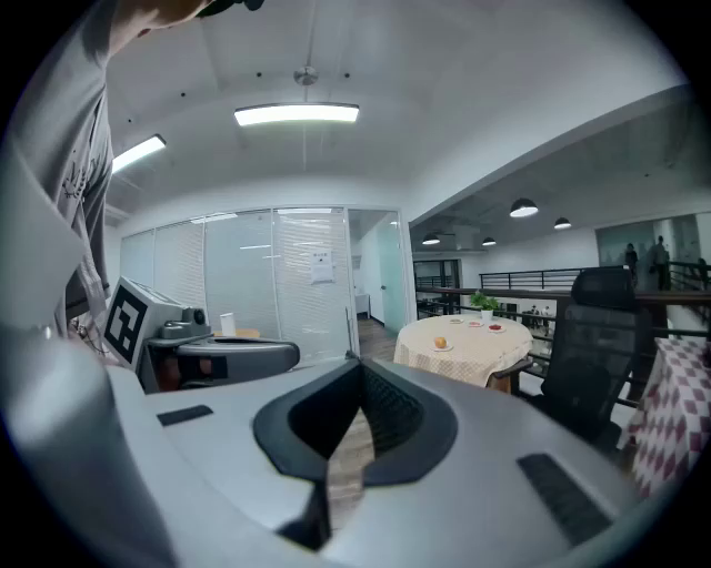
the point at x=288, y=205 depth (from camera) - 225 centimeters
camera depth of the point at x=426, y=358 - 87 centimeters
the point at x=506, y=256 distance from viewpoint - 556 centimeters
